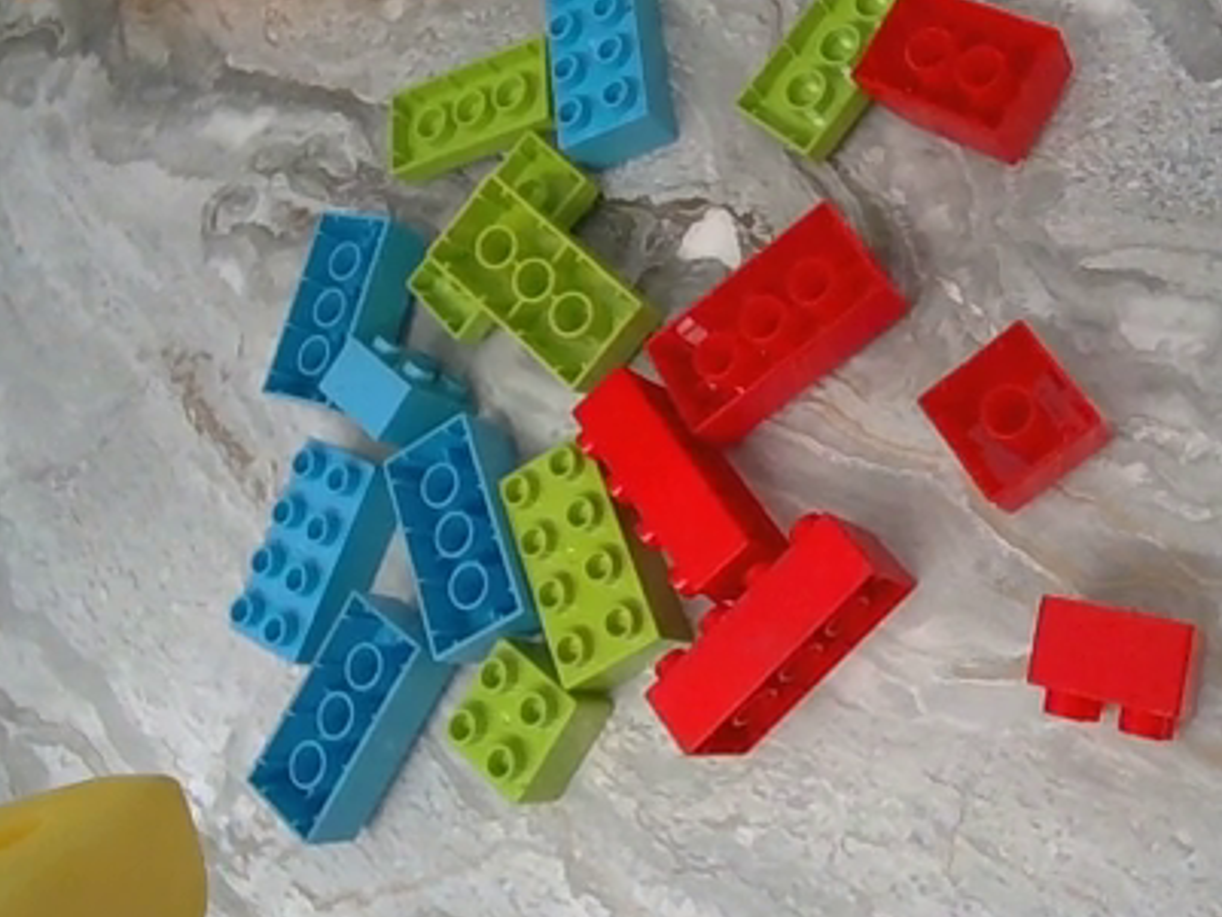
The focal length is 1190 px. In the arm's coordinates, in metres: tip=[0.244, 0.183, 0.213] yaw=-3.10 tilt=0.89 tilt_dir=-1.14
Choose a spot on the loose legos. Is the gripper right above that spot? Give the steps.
Loose legos: at (589, 552)
Spot straight below the gripper: (1161, 809)
Gap right in the picture: about -0.134 m
Gap up in the picture: about 0.067 m
Picture right, in the arm's axes = (cos(yaw), sin(yaw)) = (cos(-3.10), sin(-3.10)) = (-0.999, -0.042)
Picture up, in the arm's axes = (-sin(yaw), cos(yaw)) = (0.042, -0.999)
Move = gap right * picture right + gap up * picture up = -0.134 * (-0.999, -0.042) + 0.067 * (0.042, -0.999) = (0.137, -0.061) m
New position = tip + move = (0.244, 0.183) + (0.137, -0.061) = (0.381, 0.122) m
Distance to move = sqrt(0.137^2 + (-0.061)^2) = 0.150 m
Lined up (within 0.02 m)? 0.150 >= 0.02, so no
